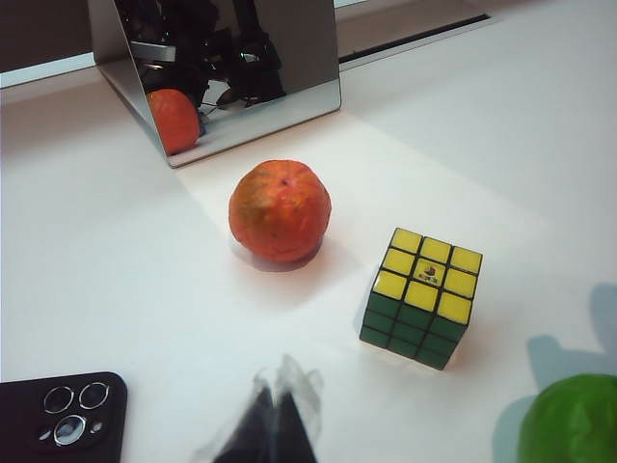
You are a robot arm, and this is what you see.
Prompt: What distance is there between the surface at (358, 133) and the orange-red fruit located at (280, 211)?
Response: 199 mm

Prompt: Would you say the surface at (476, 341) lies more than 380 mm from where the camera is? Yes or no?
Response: No

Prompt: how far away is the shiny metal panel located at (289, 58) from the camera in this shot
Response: 418 mm

